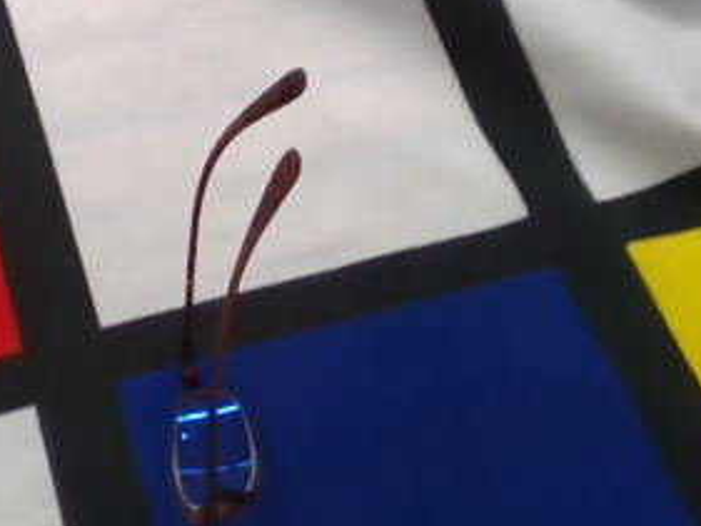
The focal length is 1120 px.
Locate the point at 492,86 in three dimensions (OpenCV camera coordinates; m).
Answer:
(0.054, -0.068, 0.443)

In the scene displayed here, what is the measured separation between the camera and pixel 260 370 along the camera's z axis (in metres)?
0.367

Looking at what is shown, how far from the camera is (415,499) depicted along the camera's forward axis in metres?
0.349

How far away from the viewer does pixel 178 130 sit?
41.6cm

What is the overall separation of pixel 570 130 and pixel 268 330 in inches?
5.65

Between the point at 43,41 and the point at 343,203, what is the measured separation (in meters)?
0.136

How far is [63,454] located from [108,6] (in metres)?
0.193

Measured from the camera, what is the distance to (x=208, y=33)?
44.4 centimetres

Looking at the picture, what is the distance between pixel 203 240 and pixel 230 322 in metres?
0.037

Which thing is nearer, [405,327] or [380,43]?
[405,327]

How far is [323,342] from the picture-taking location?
37.6 centimetres

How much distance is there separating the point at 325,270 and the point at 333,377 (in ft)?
0.136

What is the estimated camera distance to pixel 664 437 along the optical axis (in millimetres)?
372

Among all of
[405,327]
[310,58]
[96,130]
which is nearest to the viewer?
[405,327]

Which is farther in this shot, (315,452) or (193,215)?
(193,215)

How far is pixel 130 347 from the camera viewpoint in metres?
0.366

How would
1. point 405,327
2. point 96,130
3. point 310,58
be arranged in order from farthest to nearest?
1. point 310,58
2. point 96,130
3. point 405,327

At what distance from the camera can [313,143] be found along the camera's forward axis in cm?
42.1

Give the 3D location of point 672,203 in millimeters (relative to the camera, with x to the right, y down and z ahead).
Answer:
(115, -21, 423)

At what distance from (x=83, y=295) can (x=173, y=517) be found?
8.5 centimetres

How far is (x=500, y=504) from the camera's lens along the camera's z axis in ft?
1.154

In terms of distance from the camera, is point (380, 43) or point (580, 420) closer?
point (580, 420)

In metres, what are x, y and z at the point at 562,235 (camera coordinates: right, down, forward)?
(0.074, -0.010, 0.410)
